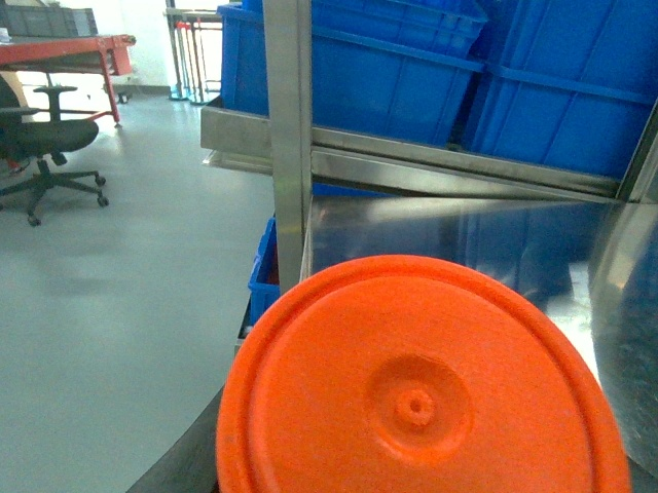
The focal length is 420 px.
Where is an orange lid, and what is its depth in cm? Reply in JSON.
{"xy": [401, 374], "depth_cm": 7.2}
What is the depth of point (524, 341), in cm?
7.0
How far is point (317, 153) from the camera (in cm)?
69.9
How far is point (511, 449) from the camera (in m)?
0.07
